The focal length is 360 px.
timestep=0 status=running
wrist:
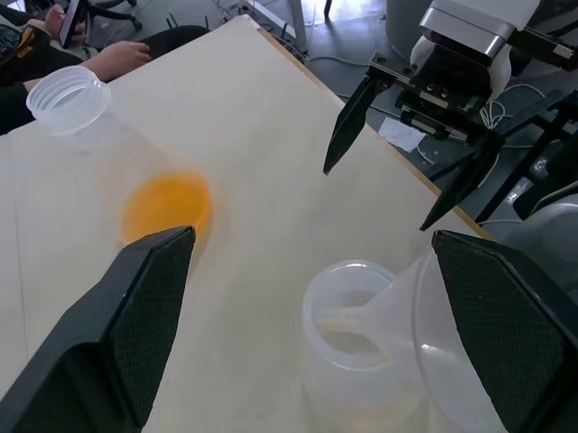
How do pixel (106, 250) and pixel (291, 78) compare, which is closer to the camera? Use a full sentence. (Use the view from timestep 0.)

Weighing pixel (106, 250) against pixel (291, 78) for camera distance, the nearer is pixel (106, 250).

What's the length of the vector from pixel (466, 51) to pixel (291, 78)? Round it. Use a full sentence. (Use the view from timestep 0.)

Measured point to point, pixel (466, 51) and pixel (291, 78) are 0.31 metres apart.

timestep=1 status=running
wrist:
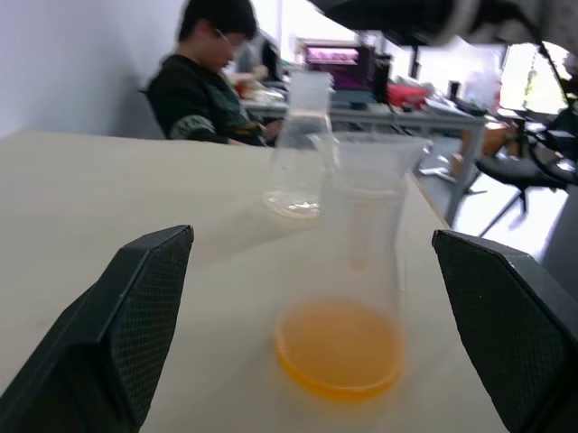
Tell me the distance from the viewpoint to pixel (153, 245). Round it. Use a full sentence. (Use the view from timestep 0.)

Along the camera's viewing axis, pixel (153, 245) is 0.08 metres out.

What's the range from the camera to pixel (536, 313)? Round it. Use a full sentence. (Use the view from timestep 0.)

Pixel (536, 313) lies at roughly 0.06 metres from the camera.

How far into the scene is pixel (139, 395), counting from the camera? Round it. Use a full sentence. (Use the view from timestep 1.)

Measured from the camera, pixel (139, 395) is 0.07 metres away.

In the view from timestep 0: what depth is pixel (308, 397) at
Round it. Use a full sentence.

From where the picture was taken, pixel (308, 397) is about 0.26 metres away.

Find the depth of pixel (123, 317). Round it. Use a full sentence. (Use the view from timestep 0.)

The camera depth at pixel (123, 317) is 0.06 metres.

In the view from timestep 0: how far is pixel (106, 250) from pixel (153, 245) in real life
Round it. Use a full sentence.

The actual distance between pixel (153, 245) and pixel (106, 250) is close to 0.34 metres.

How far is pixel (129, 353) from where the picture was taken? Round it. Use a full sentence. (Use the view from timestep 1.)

Pixel (129, 353) is at a depth of 0.06 metres.

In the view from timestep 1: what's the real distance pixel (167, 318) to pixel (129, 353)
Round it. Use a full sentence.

Between pixel (167, 318) and pixel (129, 353), the distance is 0.02 metres.

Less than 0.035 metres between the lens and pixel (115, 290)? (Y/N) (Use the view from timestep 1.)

N

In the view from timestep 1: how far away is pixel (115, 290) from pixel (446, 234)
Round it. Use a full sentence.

The distance from pixel (446, 234) to pixel (115, 290) is 0.08 metres.

